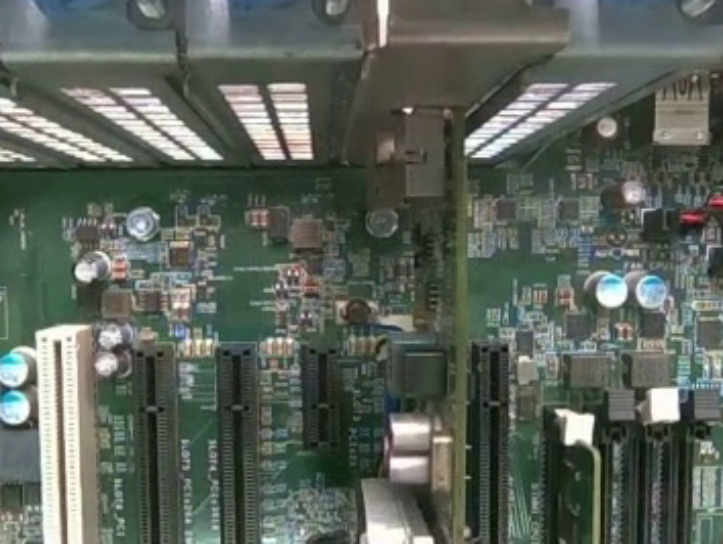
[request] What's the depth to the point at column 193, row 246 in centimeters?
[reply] 19.9 cm
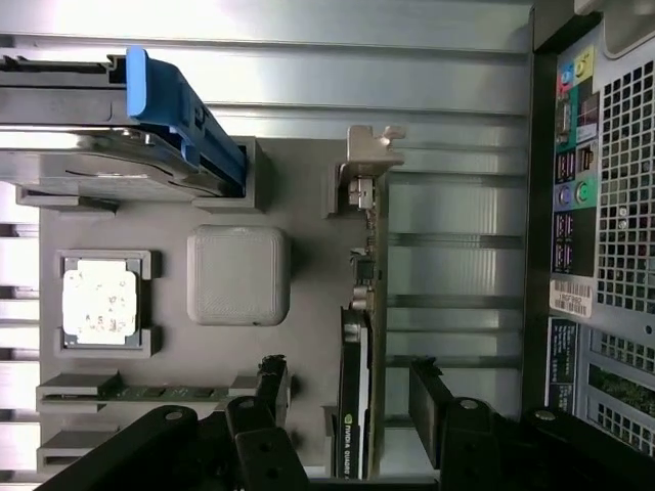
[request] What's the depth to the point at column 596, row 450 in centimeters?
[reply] 8.2 cm
